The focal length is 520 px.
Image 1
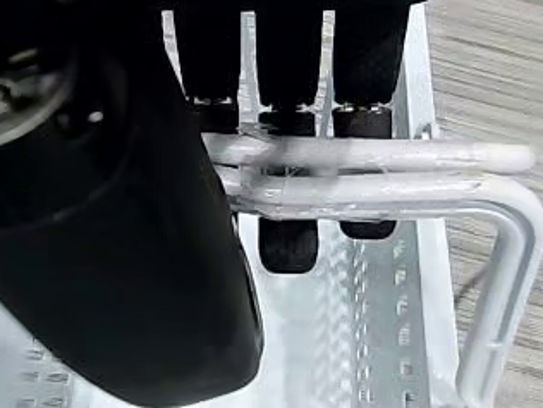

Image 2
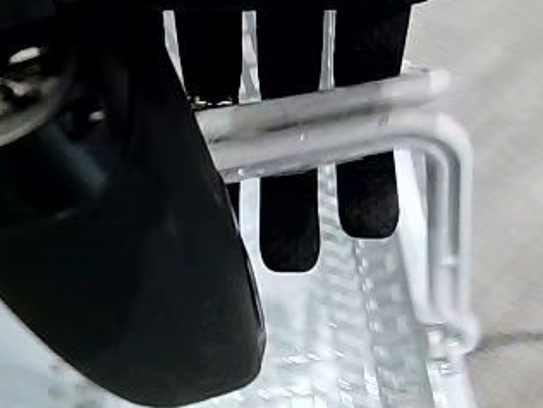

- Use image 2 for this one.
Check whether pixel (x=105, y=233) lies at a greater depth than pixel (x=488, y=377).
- no
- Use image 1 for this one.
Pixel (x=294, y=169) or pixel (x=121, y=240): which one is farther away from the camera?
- Between pixel (x=294, y=169) and pixel (x=121, y=240), the object deeper in the scene is pixel (x=294, y=169).
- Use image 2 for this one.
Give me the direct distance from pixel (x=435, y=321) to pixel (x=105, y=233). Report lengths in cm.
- The distance separating pixel (x=435, y=321) and pixel (x=105, y=233) is roughly 16.7 centimeters.
